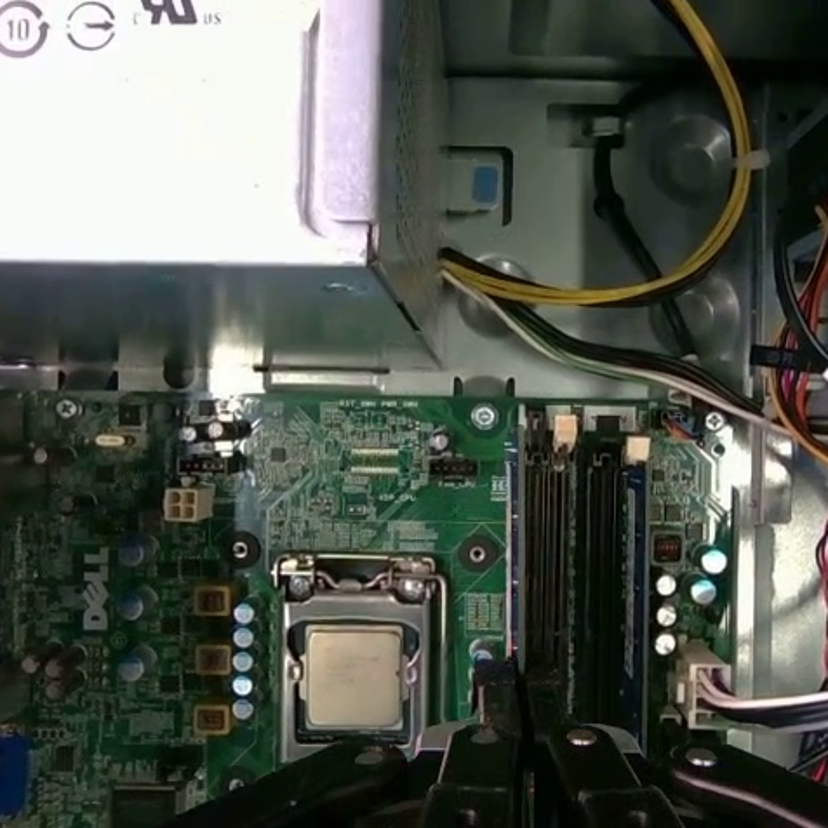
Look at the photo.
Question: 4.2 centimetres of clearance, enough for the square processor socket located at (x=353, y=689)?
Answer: Yes

